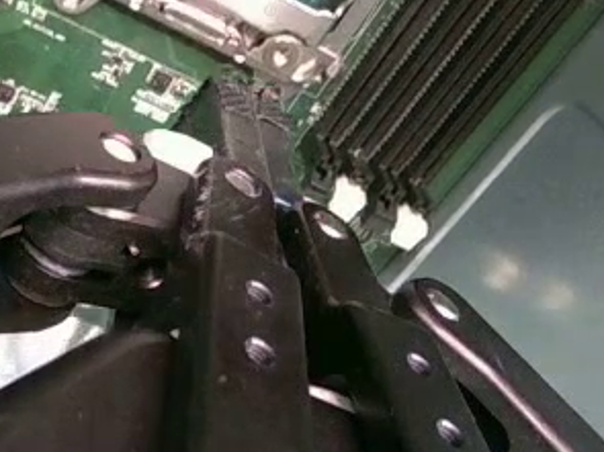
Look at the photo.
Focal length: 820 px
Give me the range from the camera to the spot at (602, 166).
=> Approx. 19.8 centimetres.
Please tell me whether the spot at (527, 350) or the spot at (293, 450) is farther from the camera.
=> The spot at (527, 350).
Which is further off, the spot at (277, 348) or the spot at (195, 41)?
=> The spot at (195, 41).
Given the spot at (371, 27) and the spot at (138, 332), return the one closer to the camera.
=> The spot at (138, 332).
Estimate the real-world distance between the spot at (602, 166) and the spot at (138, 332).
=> Approx. 14.4 centimetres.
